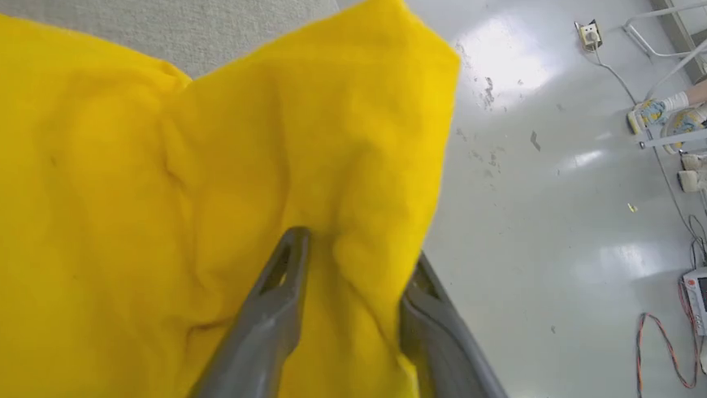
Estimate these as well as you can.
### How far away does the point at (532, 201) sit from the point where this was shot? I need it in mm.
1026 millimetres

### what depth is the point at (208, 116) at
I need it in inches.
3.9 inches

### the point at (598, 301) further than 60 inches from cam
no

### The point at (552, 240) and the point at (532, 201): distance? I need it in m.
0.113 metres

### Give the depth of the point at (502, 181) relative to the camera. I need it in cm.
96.6 centimetres

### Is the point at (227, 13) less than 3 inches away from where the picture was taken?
no

